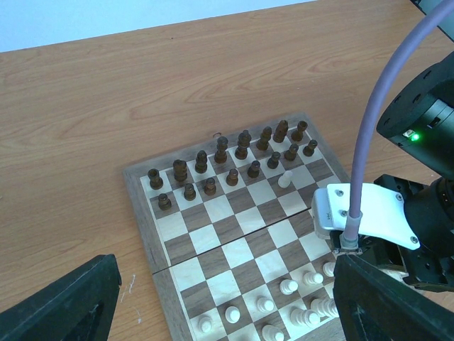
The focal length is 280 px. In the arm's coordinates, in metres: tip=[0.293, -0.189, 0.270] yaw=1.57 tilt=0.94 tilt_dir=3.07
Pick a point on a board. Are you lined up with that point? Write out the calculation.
Board: pixel (193, 241)
Going straight down, the gripper lands at: (206, 306)
Error right in the picture ≈ -0.017 m
Error up in the picture ≈ 0.071 m
Picture right, in the arm's axes = (cos(yaw), sin(yaw)) = (cos(1.57), sin(1.57)) = (0.001, 1.000)
Picture up, in the arm's axes = (-sin(yaw), cos(yaw)) = (-1.000, 0.001)
Move = error right × picture right + error up × picture up = -0.017 × (0.001, 1.000) + 0.071 × (-1.000, 0.001) = (-0.071, -0.017) m
Goal = tip + move = (0.293, -0.189) + (-0.071, -0.017) = (0.222, -0.206) m
Length of the move = √((-0.071)² + (-0.017)²) = 0.073 m
Lined up (within 0.02 m)? 0.073 ≥ 0.02, so no
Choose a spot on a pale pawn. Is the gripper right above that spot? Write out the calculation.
Pale pawn: pixel (300, 317)
Going straight down, the gripper lands at: (206, 306)
Error right in the picture ≈ 0.103 m
Error up in the picture ≈ -0.011 m
Picture right, in the arm's axes = (cos(yaw), sin(yaw)) = (cos(1.57), sin(1.57)) = (0.001, 1.000)
Picture up, in the arm's axes = (-sin(yaw), cos(yaw)) = (-1.000, 0.001)
Move = error right × picture right + error up × picture up = 0.103 × (0.001, 1.000) + (-0.011) × (-1.000, 0.001) = (0.011, 0.103) m
Goal = tip + move = (0.293, -0.189) + (0.011, 0.103) = (0.304, -0.086) m
Length of the move = √(0.011² + 0.103²) = 0.104 m
Lined up (within 0.02 m)? 0.104 ≥ 0.02, so no
